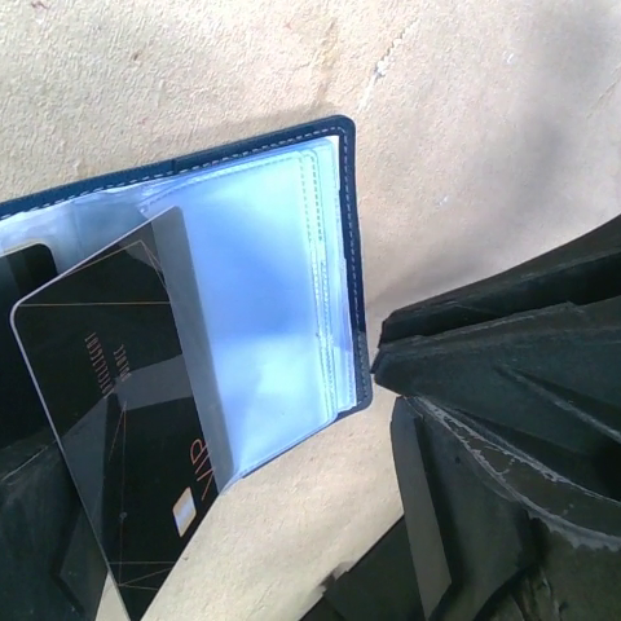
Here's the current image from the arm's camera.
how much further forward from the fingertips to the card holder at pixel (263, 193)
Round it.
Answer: 5cm
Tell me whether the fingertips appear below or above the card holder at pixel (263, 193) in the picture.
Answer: Below
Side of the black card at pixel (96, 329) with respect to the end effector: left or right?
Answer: Left
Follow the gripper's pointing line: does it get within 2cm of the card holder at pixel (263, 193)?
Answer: No
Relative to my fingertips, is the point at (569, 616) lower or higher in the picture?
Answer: Lower
